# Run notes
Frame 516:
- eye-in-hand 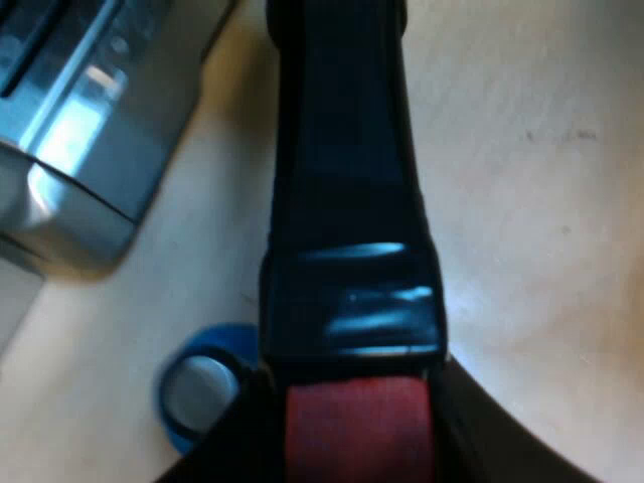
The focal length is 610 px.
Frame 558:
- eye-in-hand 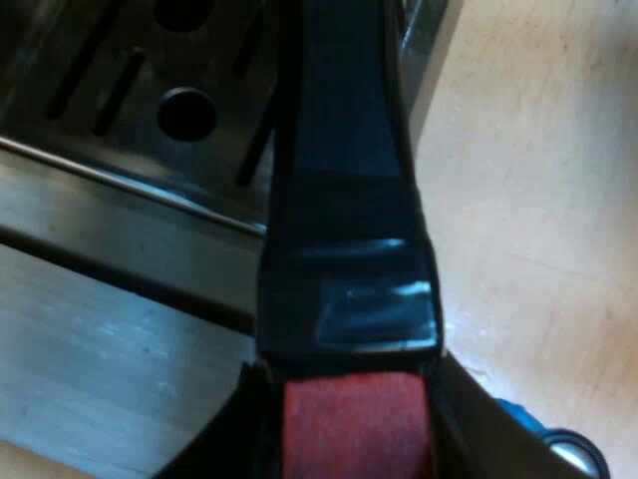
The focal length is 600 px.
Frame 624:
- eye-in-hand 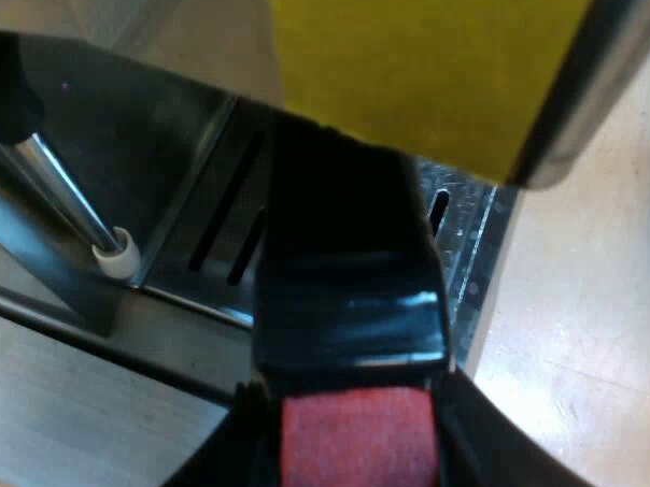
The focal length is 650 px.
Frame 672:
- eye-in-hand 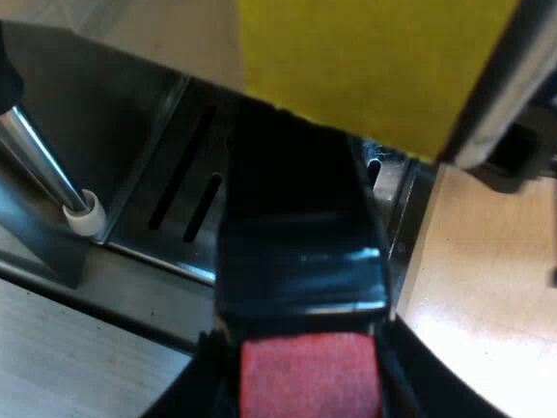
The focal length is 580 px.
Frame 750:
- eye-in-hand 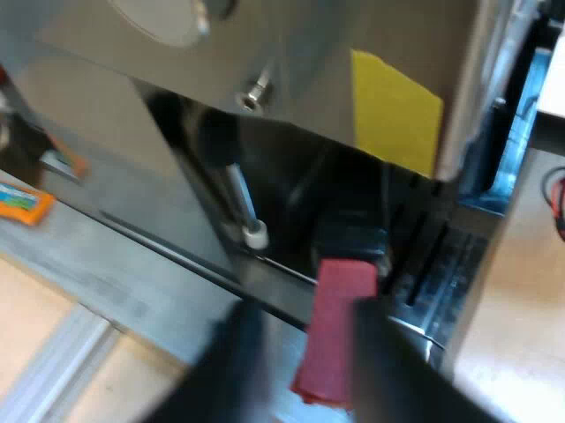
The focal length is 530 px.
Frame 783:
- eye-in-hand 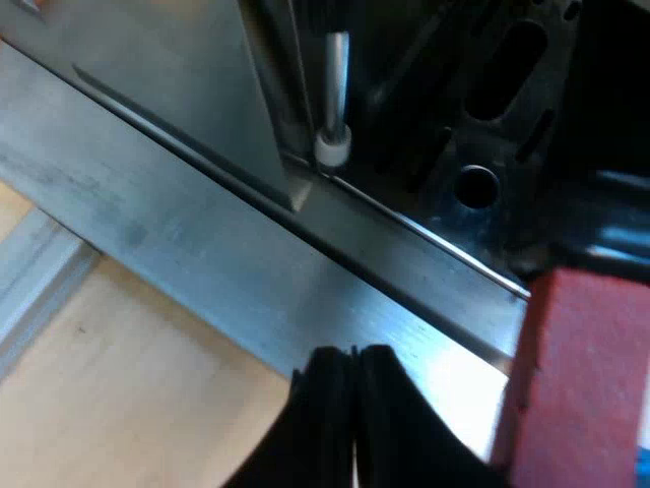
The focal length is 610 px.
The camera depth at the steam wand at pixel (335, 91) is 7.3 in.
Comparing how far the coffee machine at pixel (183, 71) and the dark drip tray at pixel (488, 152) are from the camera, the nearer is the coffee machine.
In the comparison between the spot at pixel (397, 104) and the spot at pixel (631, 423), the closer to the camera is the spot at pixel (631, 423).
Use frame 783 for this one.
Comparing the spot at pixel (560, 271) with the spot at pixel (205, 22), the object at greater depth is the spot at pixel (205, 22).
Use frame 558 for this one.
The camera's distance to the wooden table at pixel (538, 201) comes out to 10.1 in.
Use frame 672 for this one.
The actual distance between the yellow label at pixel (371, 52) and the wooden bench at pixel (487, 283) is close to 10.4 in.
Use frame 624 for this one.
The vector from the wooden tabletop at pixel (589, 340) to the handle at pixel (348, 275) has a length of 9.5 in.
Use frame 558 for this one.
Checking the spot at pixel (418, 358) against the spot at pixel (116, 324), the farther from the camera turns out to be the spot at pixel (116, 324).
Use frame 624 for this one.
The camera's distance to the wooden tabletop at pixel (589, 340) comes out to 11.5 in.
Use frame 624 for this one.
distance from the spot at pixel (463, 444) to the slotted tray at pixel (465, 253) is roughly 6.8 in
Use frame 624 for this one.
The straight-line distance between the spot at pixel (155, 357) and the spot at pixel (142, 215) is 2.0 in.
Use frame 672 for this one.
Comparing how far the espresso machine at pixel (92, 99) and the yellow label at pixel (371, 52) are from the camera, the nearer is the yellow label.
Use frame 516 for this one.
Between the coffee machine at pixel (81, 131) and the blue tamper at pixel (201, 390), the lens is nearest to the blue tamper.
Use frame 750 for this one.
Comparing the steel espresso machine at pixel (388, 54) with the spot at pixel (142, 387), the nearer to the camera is the spot at pixel (142, 387).
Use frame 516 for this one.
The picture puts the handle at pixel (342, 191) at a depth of 3.6 in.
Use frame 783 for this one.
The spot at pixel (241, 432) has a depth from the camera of 11.2 in.
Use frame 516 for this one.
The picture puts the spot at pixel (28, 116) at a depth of 7.3 in.
